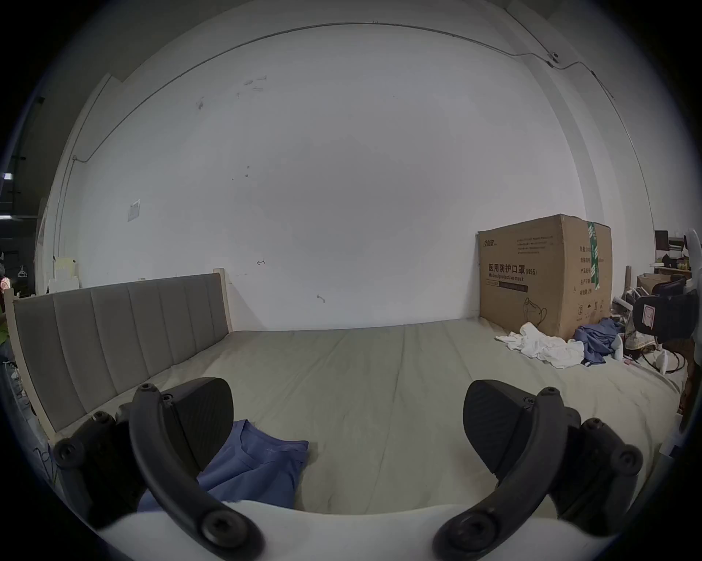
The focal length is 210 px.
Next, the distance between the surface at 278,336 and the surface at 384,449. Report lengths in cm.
82.6 cm
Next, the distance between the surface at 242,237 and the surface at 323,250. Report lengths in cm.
50.4 cm
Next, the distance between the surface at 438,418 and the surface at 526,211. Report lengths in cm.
143.2 cm
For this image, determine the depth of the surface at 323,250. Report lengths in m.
1.100 m
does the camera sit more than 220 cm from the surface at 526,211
no
